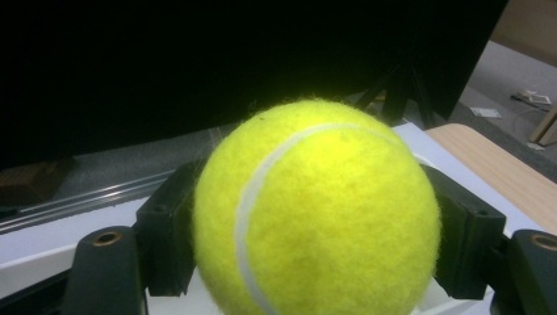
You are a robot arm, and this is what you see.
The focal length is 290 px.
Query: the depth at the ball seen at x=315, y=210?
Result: 6.0 cm
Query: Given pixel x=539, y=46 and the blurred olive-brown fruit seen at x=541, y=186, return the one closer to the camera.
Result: no blurred olive-brown fruit visible
